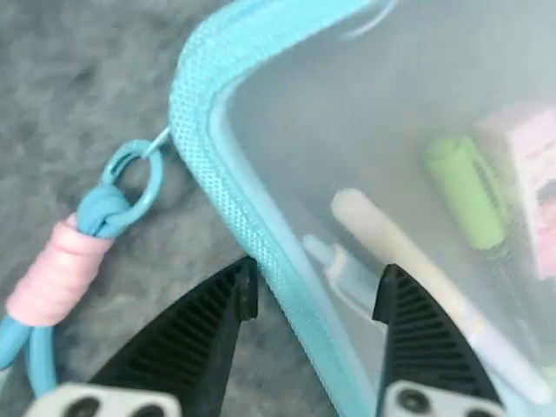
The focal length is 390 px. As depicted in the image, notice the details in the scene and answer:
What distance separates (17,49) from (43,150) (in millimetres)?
24

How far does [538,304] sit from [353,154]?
0.103 meters

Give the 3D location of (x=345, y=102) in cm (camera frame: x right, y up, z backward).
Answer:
(1.7, 3.0, -11.3)

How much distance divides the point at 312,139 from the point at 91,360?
0.318 ft

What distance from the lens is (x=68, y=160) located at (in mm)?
102

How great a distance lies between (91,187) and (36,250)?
0.024 metres

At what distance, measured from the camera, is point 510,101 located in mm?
123

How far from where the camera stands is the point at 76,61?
95mm

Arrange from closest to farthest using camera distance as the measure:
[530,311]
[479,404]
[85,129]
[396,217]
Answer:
1. [479,404]
2. [85,129]
3. [396,217]
4. [530,311]

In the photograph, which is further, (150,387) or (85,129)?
(85,129)

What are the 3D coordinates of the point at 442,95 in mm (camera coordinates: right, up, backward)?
(47, 34, -118)

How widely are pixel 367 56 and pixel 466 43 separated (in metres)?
0.031

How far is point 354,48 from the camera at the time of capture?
0.107 m

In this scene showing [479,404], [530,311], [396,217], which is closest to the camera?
[479,404]

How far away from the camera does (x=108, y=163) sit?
0.341ft

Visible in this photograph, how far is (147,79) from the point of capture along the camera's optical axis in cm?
9.9

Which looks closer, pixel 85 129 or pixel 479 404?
pixel 479 404

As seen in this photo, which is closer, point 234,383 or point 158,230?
point 158,230

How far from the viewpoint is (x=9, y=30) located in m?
0.089

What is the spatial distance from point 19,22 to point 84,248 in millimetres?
55

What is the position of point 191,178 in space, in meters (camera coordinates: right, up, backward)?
(-0.027, 0.009, -0.110)

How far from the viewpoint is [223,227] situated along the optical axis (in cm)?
11.7

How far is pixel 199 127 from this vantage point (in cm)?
10.0
